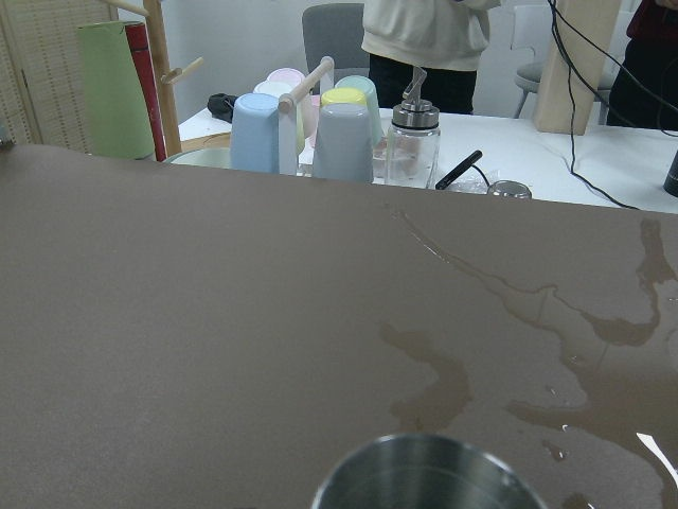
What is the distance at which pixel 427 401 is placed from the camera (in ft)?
0.875

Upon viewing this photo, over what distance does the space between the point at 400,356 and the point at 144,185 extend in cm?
32.9

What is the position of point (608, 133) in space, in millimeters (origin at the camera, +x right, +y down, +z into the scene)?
(568, -262, 1038)

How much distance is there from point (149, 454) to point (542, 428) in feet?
0.642

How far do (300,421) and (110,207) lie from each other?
301 millimetres

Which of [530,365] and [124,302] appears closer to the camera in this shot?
[530,365]

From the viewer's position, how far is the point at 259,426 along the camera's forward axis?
9.81 inches

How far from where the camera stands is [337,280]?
361 millimetres

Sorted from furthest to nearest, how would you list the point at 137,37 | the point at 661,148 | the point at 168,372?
1. the point at 661,148
2. the point at 137,37
3. the point at 168,372

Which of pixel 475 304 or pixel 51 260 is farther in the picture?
pixel 51 260

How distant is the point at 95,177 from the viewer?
501 mm

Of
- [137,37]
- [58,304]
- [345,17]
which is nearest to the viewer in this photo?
[58,304]

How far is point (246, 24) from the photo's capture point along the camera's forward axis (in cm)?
220.6

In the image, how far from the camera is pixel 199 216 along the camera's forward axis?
17.25 inches

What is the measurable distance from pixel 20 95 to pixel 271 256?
1229 mm

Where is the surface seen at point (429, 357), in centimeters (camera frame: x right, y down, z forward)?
(5.4, 6.0, 29.6)

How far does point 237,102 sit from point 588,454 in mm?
474

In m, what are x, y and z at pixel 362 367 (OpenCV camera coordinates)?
(0.014, 0.064, 0.287)

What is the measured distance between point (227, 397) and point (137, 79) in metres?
0.458

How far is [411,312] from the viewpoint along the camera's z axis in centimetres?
33.2

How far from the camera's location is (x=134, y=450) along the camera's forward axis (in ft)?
0.773

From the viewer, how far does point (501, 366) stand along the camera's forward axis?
0.291 metres

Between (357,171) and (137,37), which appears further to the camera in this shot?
(137,37)
